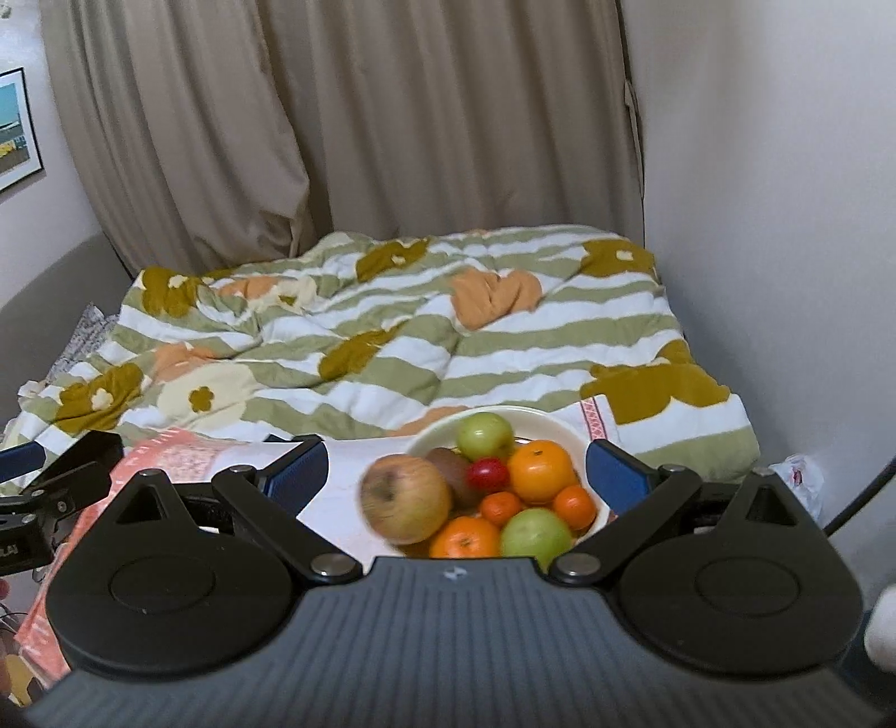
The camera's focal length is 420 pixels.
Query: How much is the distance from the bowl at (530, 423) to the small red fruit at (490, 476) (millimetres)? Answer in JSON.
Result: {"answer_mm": 88}
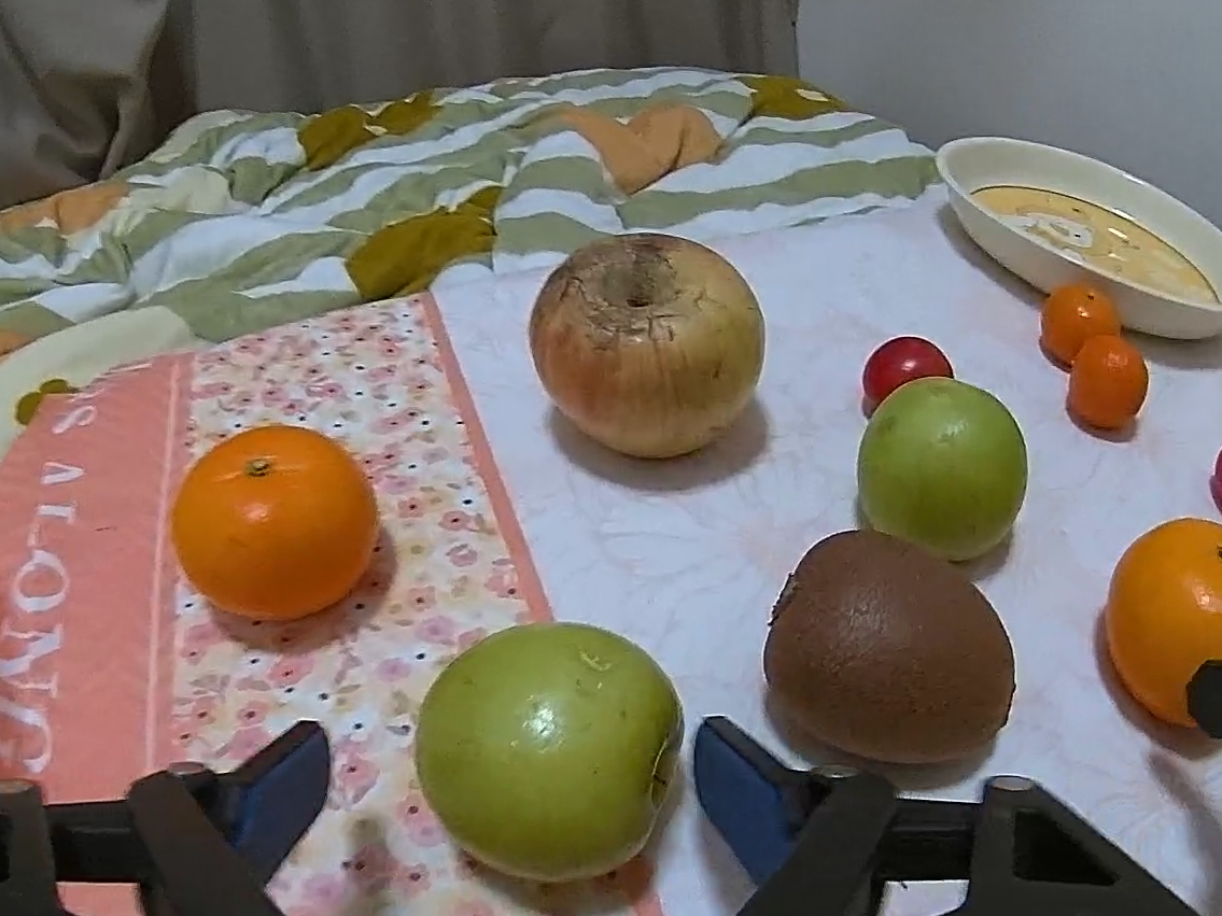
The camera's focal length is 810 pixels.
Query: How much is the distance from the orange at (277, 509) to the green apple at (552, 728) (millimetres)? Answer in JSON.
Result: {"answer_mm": 99}
